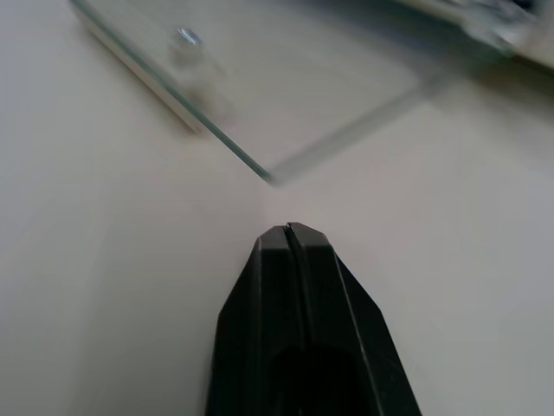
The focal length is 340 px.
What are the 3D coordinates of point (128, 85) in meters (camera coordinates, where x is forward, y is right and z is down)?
(0.159, -0.067, -0.057)

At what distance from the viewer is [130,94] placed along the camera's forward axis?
0.155 meters

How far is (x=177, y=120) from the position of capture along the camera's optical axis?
143 mm

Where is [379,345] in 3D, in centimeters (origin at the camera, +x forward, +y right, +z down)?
(6.1, 1.9, 2.5)

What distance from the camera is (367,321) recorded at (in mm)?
63

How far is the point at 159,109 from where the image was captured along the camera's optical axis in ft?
0.486

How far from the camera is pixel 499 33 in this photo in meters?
0.141

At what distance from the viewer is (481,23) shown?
0.144 metres

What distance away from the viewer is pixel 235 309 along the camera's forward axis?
6.6 centimetres

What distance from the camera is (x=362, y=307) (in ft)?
0.216

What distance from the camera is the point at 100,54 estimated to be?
0.579 ft
